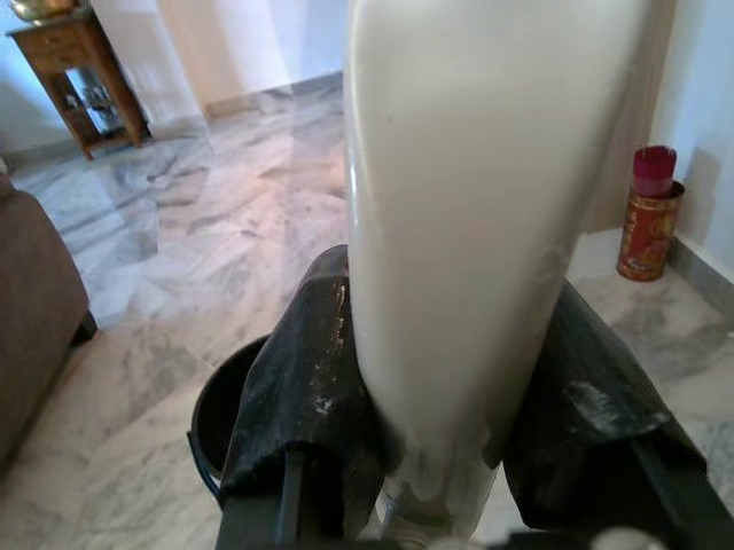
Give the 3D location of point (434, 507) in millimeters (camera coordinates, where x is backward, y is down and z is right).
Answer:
(-71, 36, 10)

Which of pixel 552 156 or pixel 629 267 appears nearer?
pixel 552 156

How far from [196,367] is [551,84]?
1243 millimetres

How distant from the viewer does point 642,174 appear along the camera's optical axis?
957 millimetres

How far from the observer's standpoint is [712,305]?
99.3 cm

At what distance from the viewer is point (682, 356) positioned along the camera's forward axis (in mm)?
918

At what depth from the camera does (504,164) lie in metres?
0.07

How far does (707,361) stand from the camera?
0.90 m

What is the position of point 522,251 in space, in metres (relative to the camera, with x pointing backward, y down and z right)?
(-0.070, -0.003, 0.023)

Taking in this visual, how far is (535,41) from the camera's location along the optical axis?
0.200 feet

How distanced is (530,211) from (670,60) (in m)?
1.17

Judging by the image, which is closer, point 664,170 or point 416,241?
point 416,241

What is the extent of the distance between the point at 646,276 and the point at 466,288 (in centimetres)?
118.2

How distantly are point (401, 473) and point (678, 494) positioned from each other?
0.146ft

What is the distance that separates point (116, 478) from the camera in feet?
3.22

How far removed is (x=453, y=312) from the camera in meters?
0.07

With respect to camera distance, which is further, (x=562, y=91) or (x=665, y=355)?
(x=665, y=355)

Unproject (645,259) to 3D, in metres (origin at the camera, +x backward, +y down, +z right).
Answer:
(-1.050, -0.021, 0.623)

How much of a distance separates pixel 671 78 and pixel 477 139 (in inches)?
46.09

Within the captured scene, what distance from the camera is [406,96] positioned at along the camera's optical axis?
71mm
